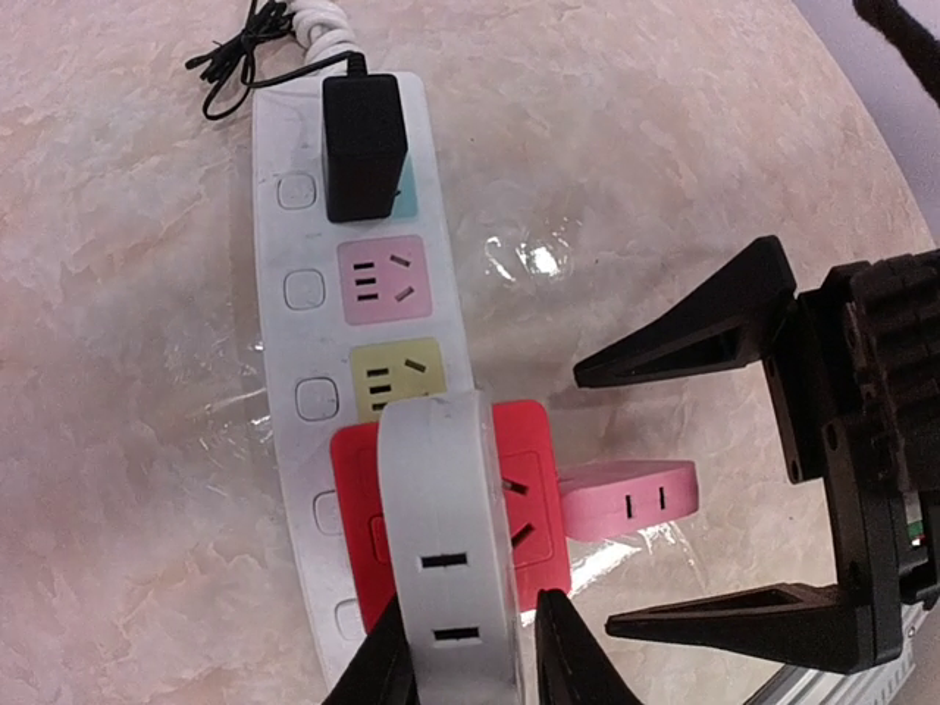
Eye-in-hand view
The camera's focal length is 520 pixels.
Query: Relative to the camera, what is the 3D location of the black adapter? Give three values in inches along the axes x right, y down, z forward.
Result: (-1.4, -3.0, 6.1)
